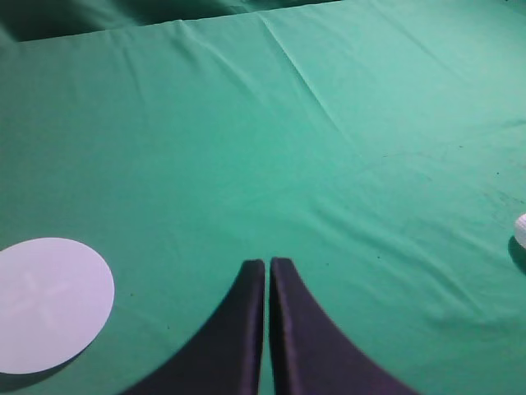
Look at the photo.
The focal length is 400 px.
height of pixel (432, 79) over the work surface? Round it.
Measured up from the work surface, pixel (432, 79) is at 0.00 meters.
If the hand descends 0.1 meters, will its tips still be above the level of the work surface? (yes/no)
yes
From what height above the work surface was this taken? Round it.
The camera is 0.35 meters above the work surface.
